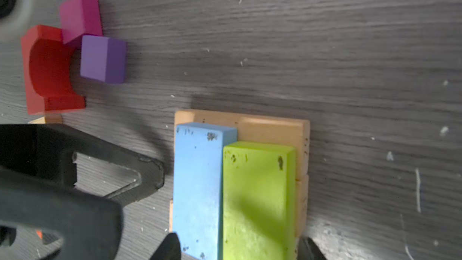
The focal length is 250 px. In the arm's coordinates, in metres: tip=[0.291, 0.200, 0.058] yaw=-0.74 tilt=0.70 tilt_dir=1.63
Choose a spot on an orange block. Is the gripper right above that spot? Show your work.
Orange block: pixel (258, 128)
Where the gripper would land: (255, 231)
Offset right in the image ≈ -0.006 m
Offset up in the image ≈ 0.039 m
Image right, in the arm's axes = (cos(yaw), sin(yaw)) = (cos(-0.74), sin(-0.74)) = (0.738, -0.674)
Image up, in the arm's axes = (-sin(yaw), cos(yaw)) = (0.674, 0.738)
Move = offset right × image right + offset up × image up = -0.006 × (0.738, -0.674) + 0.039 × (0.674, 0.738) = (0.022, 0.033) m
New position = tip + move = (0.291, 0.200) + (0.022, 0.033) = (0.313, 0.233) m
Distance to move = √(0.022² + 0.033²) = 0.040 m
Lined up (within 0.02 m)? 0.040 ≥ 0.02, so no
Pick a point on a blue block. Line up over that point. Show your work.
Blue block: pixel (200, 139)
Where the gripper would land: (255, 231)
Offset right in the image ≈ -0.030 m
Offset up in the image ≈ 0.034 m
Image right, in the arm's axes = (cos(yaw), sin(yaw)) = (cos(-0.74), sin(-0.74)) = (0.738, -0.674)
Image up, in the arm's axes = (-sin(yaw), cos(yaw)) = (0.674, 0.738)
Move = offset right × image right + offset up × image up = -0.030 × (0.738, -0.674) + 0.034 × (0.674, 0.738) = (0.001, 0.045) m
New position = tip + move = (0.291, 0.200) + (0.001, 0.045) = (0.292, 0.245) m
Distance to move = √(0.001² + 0.045²) = 0.045 m
Already lined up (within 0.02 m)? 0.045 ≥ 0.02, so no
